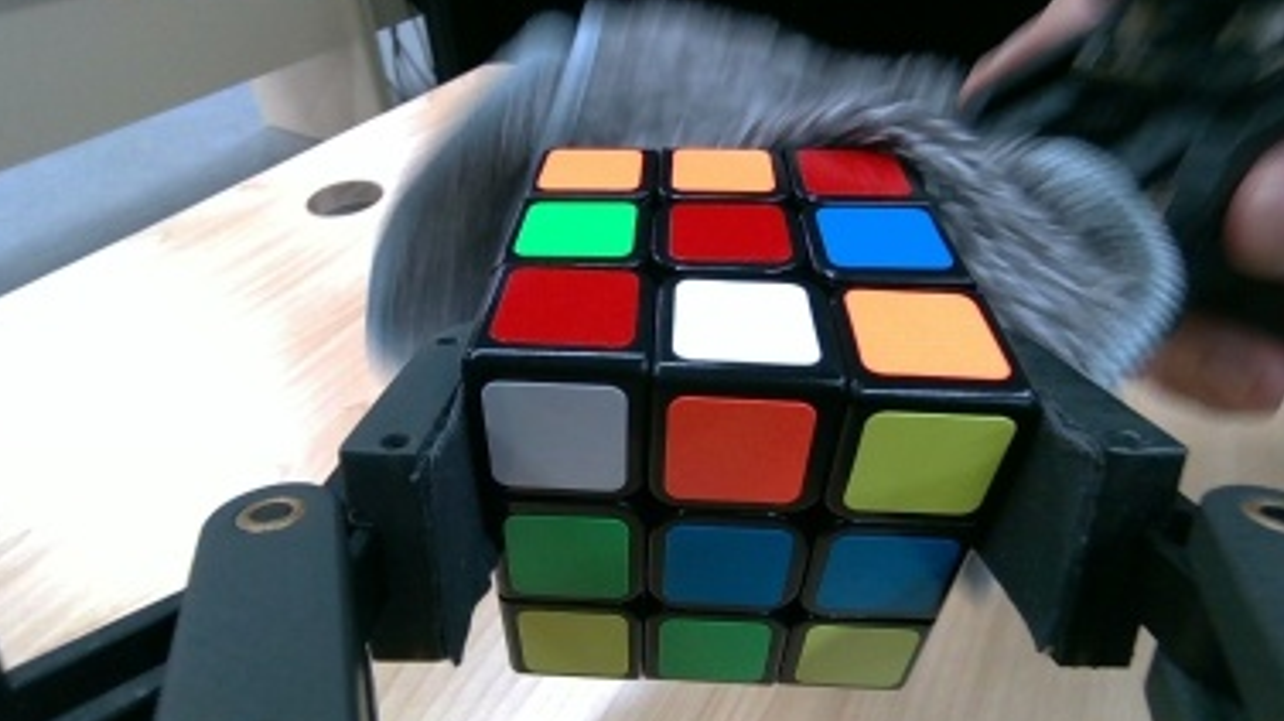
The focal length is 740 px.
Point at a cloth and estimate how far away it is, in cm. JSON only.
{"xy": [1015, 206], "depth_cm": 14.5}
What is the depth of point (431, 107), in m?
0.593
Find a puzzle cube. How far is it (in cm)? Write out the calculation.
Pixel: (739, 445)
Edge pixels: (469, 418), (1029, 418)
Apparent size = 1029 - 469 = 560 px
Actual size ≈ 6.1 cm
Depth = focal length × actual size / apparent size = 740 × 6.1 / 560 = 8.1 cm
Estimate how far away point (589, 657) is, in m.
0.108
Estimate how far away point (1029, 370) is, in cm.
8.6
